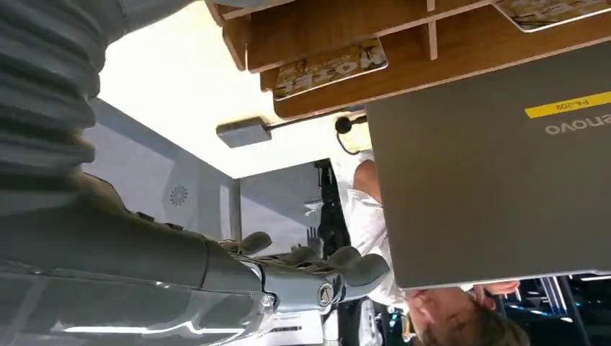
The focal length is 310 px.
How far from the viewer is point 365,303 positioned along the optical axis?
6.265ft

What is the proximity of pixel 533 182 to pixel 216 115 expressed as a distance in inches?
14.48

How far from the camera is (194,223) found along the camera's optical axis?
4.516 feet

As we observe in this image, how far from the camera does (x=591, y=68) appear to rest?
28.6cm

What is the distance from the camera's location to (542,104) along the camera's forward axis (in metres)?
0.28

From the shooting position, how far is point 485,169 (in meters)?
0.27

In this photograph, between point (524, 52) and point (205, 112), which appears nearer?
point (524, 52)

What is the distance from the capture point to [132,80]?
34.7 centimetres

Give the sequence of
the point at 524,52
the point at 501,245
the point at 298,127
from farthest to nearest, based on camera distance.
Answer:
1. the point at 298,127
2. the point at 501,245
3. the point at 524,52

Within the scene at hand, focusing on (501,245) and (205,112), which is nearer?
(501,245)

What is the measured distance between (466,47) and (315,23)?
86 mm

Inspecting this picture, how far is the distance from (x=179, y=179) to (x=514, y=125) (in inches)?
58.40

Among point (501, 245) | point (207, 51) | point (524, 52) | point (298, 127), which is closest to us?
point (524, 52)

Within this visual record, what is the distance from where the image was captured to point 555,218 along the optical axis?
231 mm

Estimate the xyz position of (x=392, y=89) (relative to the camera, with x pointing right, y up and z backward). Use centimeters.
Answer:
(4.9, 4.9, -17.6)

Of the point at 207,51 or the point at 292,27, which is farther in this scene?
the point at 207,51

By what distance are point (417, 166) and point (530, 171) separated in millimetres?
89

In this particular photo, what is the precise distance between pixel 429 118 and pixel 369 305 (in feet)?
6.05

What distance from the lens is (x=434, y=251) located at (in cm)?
24.6

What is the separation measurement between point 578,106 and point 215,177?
1.48 meters

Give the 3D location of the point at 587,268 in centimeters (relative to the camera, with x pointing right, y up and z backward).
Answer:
(19.0, -6.3, -20.9)

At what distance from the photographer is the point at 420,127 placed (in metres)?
0.31

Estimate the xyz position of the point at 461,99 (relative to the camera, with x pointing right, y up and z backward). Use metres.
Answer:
(0.157, 0.076, -0.313)
